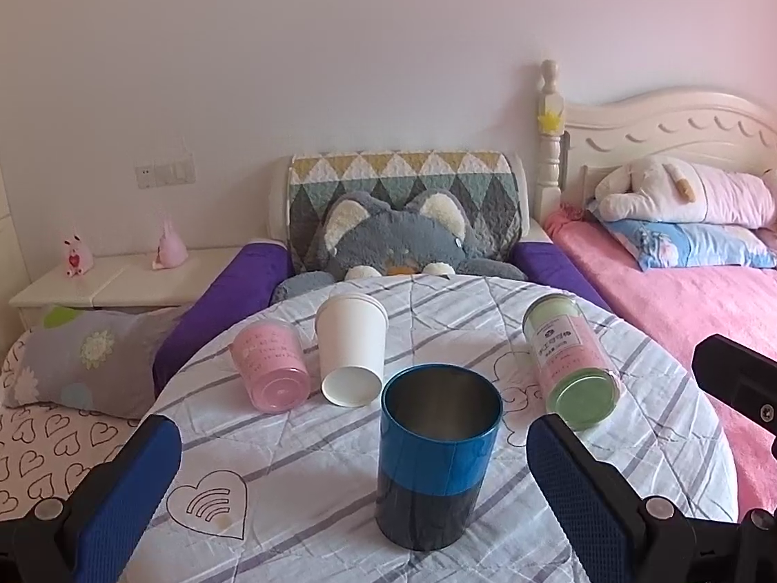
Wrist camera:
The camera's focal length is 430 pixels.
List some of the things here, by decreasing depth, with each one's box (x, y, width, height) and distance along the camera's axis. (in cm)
- pink figurine: [63, 235, 31, 42]; 138.7 cm
- pink figurine: [152, 219, 36, 51]; 132.8 cm
- white nightstand: [10, 247, 231, 80]; 128.1 cm
- gray plush toy: [272, 190, 254, 113]; 105.8 cm
- gray pillow: [6, 306, 175, 113]; 97.1 cm
- blue pillow: [599, 219, 178, 51]; 91.3 cm
- white paper cup: [315, 292, 74, 115]; 38.2 cm
- pink cup: [230, 319, 81, 94]; 35.6 cm
- blue metal tumbler: [376, 364, 127, 187]; 24.5 cm

